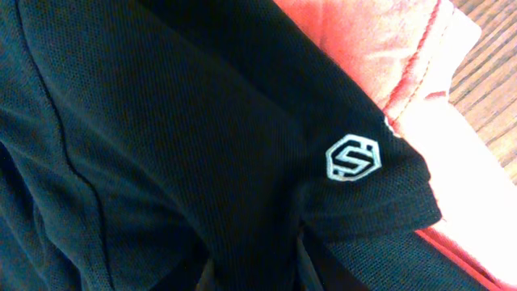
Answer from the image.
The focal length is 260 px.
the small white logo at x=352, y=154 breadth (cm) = 1.7
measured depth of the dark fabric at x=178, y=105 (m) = 0.083
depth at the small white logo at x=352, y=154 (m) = 0.088
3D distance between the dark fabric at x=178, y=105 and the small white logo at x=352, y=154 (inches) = 2.3
